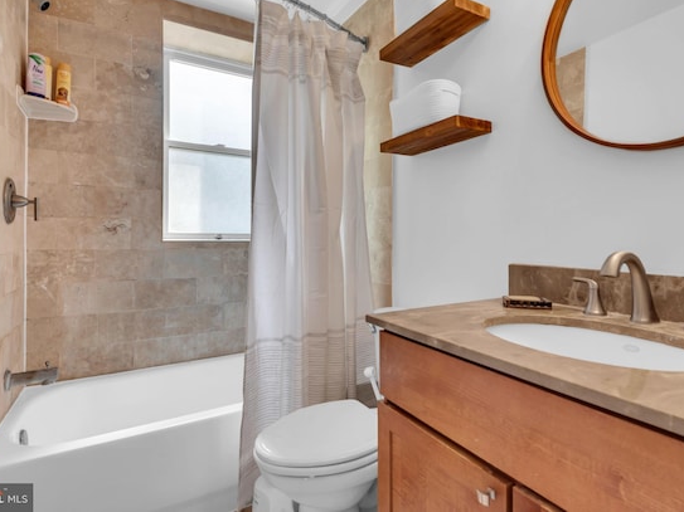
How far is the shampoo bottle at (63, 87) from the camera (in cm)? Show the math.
Edges: (63, 63), (62, 104)
True span ≈ 19.4 cm
Span in the image = √((63 - 62)² + (104 - 63)²) = 41 px
Focal length ≈ 370 px
Depth = focal length × true span / span in the image = 370 × 19.4 / 41 = 175.1 cm
